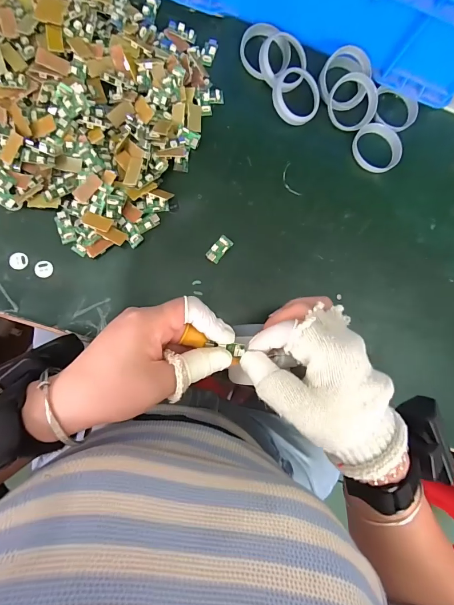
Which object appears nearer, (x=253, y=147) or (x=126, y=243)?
(x=126, y=243)

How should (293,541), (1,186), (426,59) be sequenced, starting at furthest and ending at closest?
(426,59)
(1,186)
(293,541)

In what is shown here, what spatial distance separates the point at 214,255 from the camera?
359 mm

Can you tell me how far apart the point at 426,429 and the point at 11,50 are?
0.542m

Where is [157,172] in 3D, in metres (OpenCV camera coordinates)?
(-0.074, -0.137, 0.352)

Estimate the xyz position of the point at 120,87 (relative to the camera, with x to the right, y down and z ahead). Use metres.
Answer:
(-0.118, -0.239, 0.368)

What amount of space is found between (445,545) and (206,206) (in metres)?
0.386

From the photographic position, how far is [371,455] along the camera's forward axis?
238 millimetres

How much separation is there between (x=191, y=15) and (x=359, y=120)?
0.794 feet

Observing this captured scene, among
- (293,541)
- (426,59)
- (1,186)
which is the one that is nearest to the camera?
(293,541)

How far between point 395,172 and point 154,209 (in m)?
0.294

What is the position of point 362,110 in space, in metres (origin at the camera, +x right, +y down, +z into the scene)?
(0.169, -0.239, 0.414)

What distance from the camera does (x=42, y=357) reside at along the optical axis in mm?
263

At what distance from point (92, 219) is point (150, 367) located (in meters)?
0.189

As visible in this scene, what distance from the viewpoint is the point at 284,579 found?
0.189 meters

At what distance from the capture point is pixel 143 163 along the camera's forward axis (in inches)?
13.64

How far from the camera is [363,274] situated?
1.244ft

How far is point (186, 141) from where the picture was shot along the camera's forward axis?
0.363 meters

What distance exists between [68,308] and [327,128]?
365 millimetres

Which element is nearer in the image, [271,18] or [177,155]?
[177,155]

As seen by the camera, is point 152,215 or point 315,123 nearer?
point 152,215

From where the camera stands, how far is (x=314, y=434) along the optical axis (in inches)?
9.34

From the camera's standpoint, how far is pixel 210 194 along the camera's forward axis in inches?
14.58
